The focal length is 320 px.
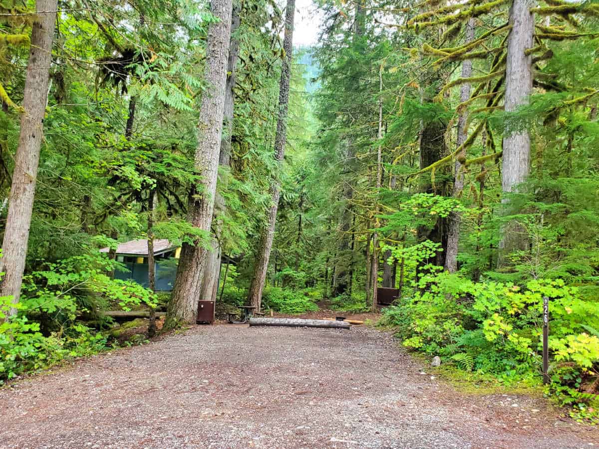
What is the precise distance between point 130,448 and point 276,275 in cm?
1804

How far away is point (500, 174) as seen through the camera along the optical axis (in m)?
8.35

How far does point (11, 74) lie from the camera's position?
6.29 metres

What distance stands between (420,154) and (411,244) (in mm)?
3142

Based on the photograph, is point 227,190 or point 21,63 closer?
point 21,63

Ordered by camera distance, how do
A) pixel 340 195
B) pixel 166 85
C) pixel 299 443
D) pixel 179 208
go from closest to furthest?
pixel 299 443 → pixel 166 85 → pixel 179 208 → pixel 340 195

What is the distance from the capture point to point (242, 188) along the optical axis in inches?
406

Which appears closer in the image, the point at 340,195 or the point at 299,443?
the point at 299,443

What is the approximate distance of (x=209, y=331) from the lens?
785 centimetres

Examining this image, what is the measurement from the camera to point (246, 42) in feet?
33.4

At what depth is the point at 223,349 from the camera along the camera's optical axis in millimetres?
6051

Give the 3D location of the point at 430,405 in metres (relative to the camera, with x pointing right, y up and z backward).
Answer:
(1.49, -2.06, -3.68)

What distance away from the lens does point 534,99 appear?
17.5 ft

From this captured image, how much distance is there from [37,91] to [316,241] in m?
18.0

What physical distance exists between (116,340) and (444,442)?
8.27 metres

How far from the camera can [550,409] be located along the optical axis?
3.47m

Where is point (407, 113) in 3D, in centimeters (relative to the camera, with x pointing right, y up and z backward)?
(296, 302, -881)

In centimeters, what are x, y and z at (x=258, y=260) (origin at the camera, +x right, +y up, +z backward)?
(-179, -155, -1399)

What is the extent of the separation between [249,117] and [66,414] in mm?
10371

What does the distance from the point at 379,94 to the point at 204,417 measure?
461 inches

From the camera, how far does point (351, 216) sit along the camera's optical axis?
17016mm

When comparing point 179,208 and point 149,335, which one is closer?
point 149,335

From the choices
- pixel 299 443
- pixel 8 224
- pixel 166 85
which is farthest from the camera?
pixel 166 85
